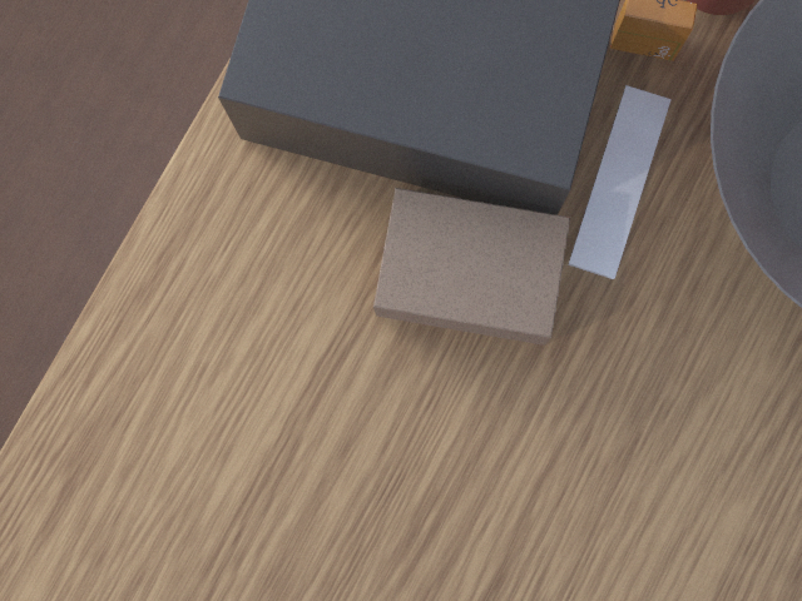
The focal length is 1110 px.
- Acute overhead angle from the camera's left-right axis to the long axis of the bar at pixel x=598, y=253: 71 degrees
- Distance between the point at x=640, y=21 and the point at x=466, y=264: 17.5 cm
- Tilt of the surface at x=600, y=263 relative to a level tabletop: 0 degrees
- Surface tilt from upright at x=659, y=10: 90 degrees
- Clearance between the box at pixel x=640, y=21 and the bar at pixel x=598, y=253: 2.3 cm
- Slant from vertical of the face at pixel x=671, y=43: 0 degrees
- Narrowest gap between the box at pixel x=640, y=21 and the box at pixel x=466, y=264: 12.0 cm
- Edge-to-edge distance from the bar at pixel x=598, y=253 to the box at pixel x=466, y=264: 0.7 cm
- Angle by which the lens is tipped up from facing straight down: 9 degrees
